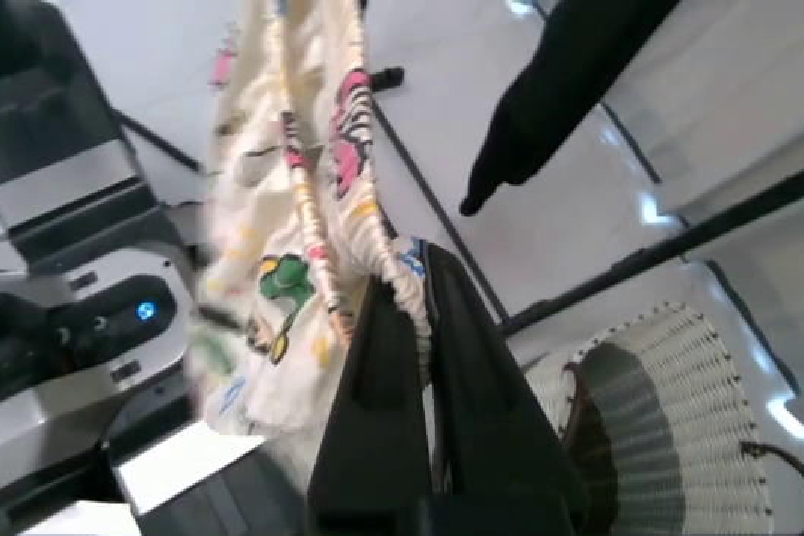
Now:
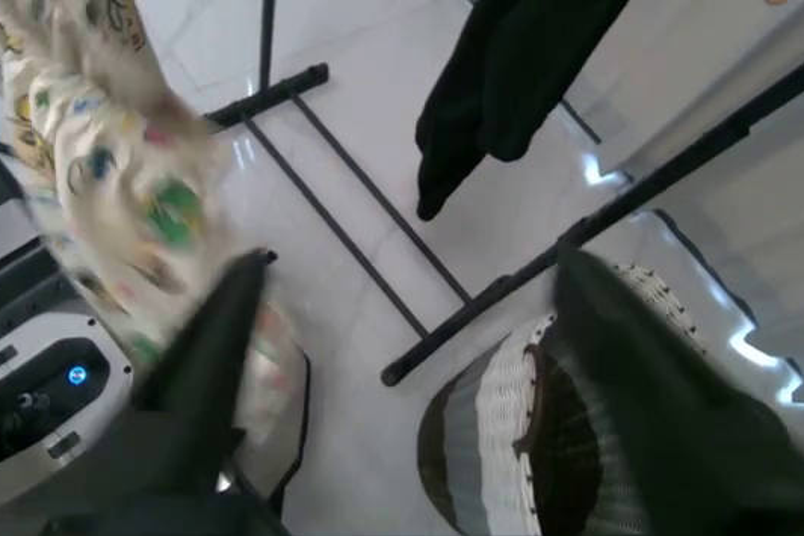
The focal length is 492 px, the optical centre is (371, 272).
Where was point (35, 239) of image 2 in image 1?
[132, 178]
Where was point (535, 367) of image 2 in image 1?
[575, 385]
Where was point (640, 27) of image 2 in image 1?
[721, 75]
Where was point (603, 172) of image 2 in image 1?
[660, 214]
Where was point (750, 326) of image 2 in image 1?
[791, 394]
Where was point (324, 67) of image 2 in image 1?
[399, 71]
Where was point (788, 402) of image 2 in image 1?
out of view
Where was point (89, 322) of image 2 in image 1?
[165, 263]
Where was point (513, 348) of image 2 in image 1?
[550, 365]
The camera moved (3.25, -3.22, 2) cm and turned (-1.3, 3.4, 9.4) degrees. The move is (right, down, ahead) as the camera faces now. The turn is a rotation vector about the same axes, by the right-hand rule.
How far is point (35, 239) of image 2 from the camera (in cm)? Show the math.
Same point in image 1: (132, 178)
Lens distortion: small
Without the rotation = (132, 178) rotated by (1.3, -3.4, -9.4) degrees = (80, 207)
Shift in x = 80 - 35 = 45 px
Pixels from centre = 80 - 371 = -291 px
Depth = (focal length * move right - pixels from centre * move ahead) / shift = (492 * 3.25 - (-291) * 2) / 45 = (1599 - (-582)) / 45 = 2181 / 45 = 48.5 cm
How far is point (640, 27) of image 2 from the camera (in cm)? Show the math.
Same point in image 1: (721, 75)
Lens distortion: small
Without the rotation = (721, 75) rotated by (1.3, -3.4, -9.4) degrees = (646, 19)
Shift in y = 19 - 27 = -8 px, too small to triangulate
Depth: about 121.6 cm
